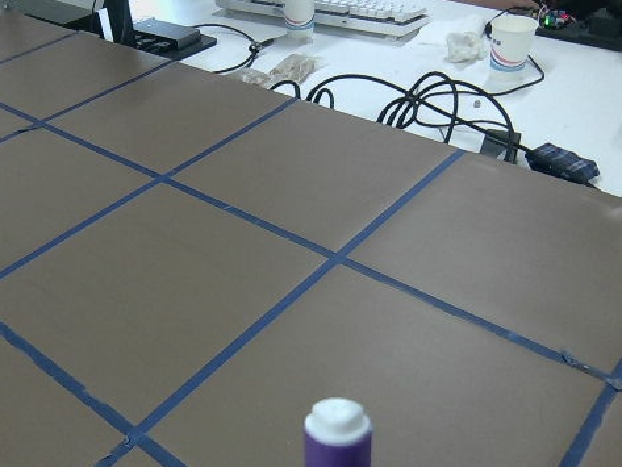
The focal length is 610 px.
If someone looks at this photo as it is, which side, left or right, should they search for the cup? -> right
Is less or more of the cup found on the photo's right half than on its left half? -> more
